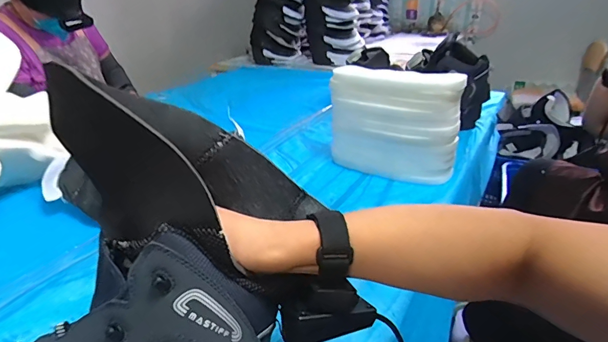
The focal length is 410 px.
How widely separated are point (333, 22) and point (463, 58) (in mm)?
911

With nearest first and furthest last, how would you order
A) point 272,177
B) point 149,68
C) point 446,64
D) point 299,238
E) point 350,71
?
point 299,238 < point 272,177 < point 350,71 < point 446,64 < point 149,68

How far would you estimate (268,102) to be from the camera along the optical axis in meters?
1.448

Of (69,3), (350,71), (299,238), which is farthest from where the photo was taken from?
(69,3)

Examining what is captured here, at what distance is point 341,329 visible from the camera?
1.003 ft

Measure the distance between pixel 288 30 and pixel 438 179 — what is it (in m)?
1.372

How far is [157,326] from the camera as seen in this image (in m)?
0.252

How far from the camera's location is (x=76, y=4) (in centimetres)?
136.4

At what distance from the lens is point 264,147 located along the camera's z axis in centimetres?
103.7

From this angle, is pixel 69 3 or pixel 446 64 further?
pixel 69 3

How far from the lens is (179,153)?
26.5 centimetres

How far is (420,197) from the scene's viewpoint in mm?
813

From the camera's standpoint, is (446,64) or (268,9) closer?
(446,64)

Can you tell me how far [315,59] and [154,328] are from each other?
1.852 meters

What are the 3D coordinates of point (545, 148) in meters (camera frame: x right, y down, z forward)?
(1.131, -0.105, 1.843)

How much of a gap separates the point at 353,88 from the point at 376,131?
9.9cm

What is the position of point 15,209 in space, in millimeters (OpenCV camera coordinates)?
(-499, 68, 729)

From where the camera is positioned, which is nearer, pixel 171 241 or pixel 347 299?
pixel 171 241

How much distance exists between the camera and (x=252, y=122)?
1.223 m

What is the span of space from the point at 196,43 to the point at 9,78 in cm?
199.3

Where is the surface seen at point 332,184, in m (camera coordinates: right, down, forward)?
(0.060, 0.028, 0.852)

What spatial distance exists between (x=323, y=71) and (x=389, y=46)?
106.6 centimetres

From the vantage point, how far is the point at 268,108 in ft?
4.571
